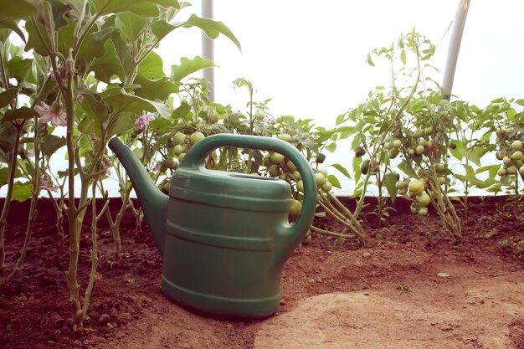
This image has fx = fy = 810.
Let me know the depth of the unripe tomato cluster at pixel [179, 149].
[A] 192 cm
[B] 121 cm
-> A
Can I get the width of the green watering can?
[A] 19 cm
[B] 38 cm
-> B
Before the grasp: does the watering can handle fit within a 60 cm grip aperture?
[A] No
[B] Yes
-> B
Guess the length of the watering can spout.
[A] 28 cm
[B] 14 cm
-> A
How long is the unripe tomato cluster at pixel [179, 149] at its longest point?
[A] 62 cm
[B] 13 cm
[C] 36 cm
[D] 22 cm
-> B
